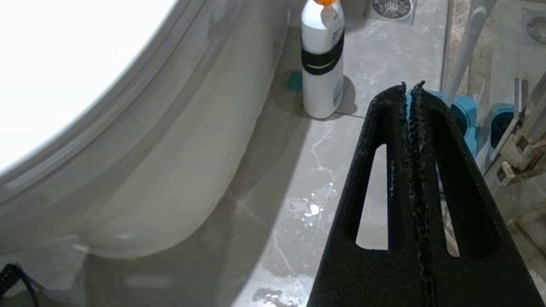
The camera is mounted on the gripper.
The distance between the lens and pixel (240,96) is seventy-three centimetres.
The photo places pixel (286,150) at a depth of seventy-eight centimetres.
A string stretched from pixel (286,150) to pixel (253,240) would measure fifteen centimetres.
